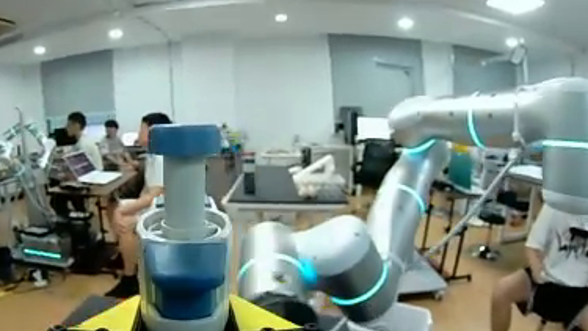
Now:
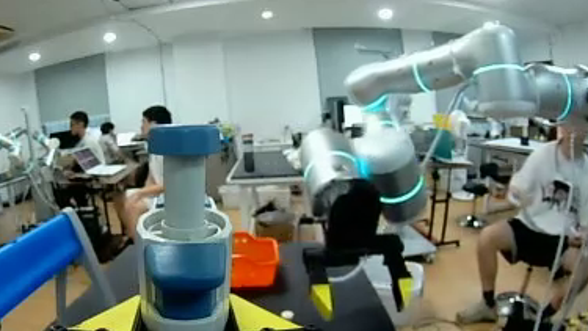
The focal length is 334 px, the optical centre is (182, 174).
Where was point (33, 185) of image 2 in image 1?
[25, 189]
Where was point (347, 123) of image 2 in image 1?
[360, 135]
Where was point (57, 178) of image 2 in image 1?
[51, 180]
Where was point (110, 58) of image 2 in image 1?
[117, 55]
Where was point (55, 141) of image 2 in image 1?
[51, 142]
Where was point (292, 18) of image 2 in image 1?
[307, 22]
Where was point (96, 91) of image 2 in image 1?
[102, 88]
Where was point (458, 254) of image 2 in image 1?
[469, 291]
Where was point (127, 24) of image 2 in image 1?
[134, 21]
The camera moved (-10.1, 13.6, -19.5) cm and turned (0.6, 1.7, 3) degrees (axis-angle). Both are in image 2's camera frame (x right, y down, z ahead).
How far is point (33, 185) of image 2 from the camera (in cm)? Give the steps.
In image 1: (25, 189)
Lens distortion: too large to triangulate
Estimated depth ≈ 293.3 cm
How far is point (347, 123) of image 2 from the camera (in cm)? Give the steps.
In image 1: (360, 135)
Lens distortion: too large to triangulate
Estimated depth ≈ 494.0 cm
